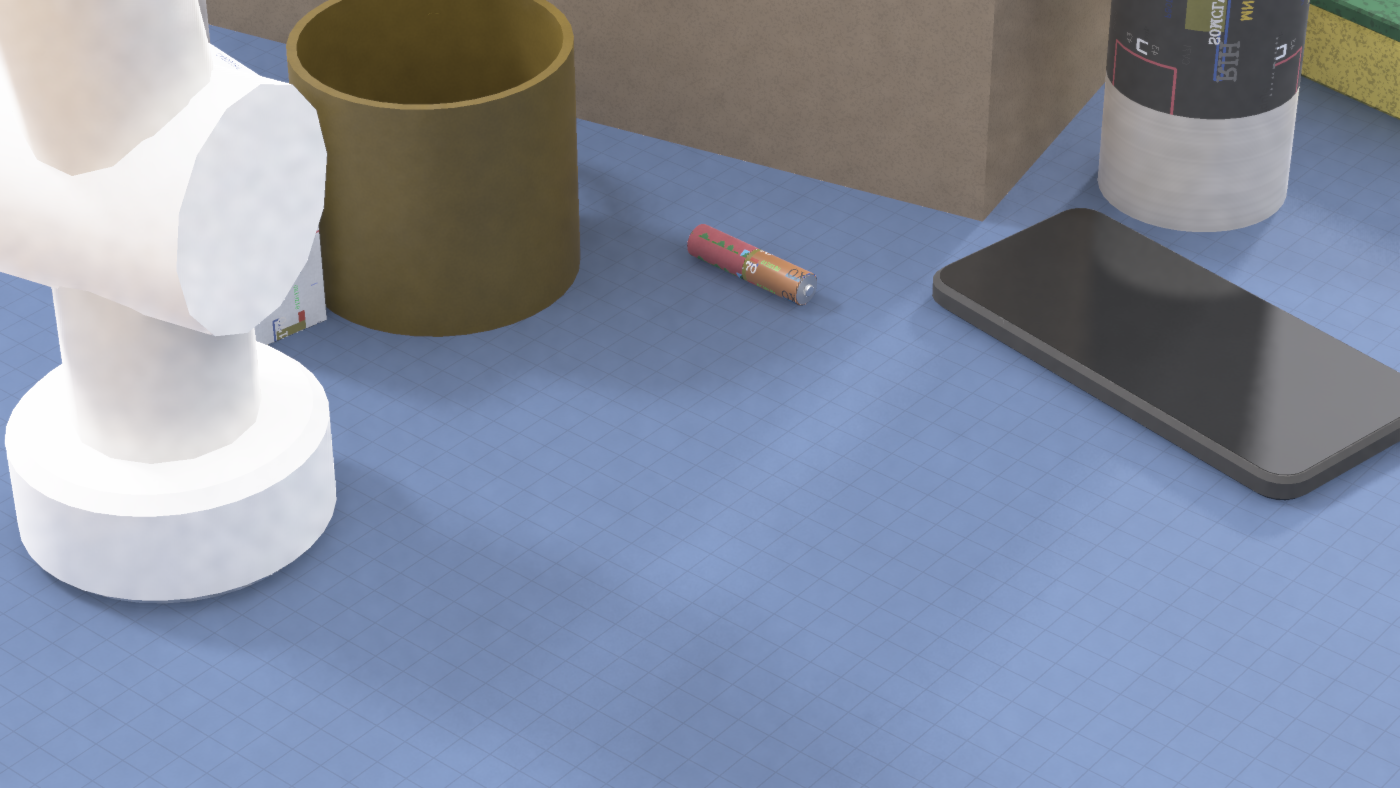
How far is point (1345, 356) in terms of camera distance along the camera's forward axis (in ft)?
2.89

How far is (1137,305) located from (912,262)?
75mm

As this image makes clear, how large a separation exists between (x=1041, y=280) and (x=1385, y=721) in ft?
0.68

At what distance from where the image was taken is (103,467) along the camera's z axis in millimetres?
790

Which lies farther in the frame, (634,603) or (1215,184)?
(1215,184)

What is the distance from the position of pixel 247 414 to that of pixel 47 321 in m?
0.14

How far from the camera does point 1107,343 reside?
88.7 centimetres

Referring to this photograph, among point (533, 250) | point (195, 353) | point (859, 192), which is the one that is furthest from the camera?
point (859, 192)

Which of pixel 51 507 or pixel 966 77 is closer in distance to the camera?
pixel 51 507

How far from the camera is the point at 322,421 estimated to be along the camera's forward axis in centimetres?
81.3

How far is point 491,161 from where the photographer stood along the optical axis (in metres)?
0.88

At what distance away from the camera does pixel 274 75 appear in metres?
1.04

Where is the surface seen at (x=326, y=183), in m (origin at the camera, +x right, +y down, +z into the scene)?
(-0.109, -0.061, 0.891)

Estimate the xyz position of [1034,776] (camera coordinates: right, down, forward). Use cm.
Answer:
(8.1, 9.3, 74.2)

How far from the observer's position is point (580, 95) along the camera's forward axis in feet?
3.32

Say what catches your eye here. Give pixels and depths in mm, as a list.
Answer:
- battery (752, 264): 923 mm
- mug (446, 173): 876 mm

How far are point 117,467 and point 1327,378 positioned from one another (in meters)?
0.34

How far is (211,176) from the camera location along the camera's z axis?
738 millimetres
